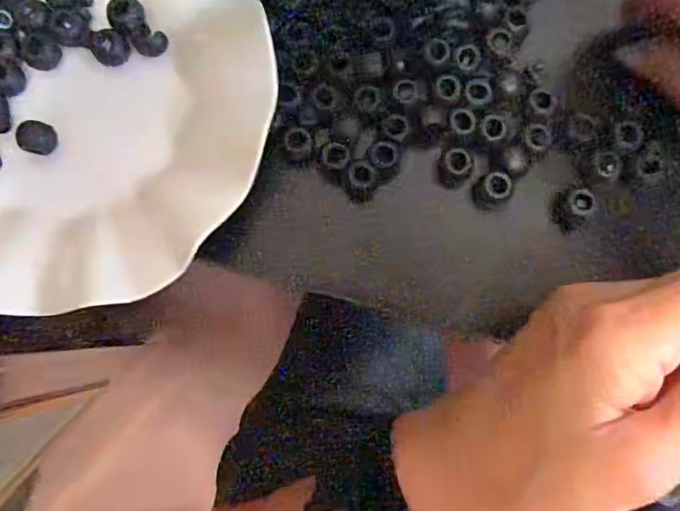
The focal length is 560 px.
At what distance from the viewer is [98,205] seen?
24.6cm

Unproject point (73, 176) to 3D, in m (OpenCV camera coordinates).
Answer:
(-0.119, -0.035, 0.248)

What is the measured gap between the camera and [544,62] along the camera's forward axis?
24.4 cm

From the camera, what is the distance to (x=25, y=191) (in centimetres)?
24.5

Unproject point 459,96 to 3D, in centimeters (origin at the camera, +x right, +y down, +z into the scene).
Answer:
(5.2, -6.9, 24.2)

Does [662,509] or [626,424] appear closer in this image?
[626,424]

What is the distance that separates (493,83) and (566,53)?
0.113 feet

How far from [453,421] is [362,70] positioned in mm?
149

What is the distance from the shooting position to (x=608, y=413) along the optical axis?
0.555 feet

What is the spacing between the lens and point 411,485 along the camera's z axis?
0.647ft

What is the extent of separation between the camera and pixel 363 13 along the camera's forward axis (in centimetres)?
24.4

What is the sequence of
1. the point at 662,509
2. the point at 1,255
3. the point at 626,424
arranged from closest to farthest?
1. the point at 626,424
2. the point at 1,255
3. the point at 662,509

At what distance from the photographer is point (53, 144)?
0.813 ft

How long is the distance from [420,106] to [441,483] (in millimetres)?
151

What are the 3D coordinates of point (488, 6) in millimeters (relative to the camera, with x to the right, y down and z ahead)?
(66, -110, 248)

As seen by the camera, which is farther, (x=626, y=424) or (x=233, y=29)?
(x=233, y=29)

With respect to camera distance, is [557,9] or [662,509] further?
[662,509]

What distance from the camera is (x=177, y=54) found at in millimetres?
251

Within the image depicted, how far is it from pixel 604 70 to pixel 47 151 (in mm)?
244

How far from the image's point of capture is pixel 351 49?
0.792ft

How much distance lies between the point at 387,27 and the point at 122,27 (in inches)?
4.61

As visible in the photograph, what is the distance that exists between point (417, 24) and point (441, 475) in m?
0.185

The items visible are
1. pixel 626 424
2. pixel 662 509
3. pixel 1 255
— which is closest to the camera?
pixel 626 424
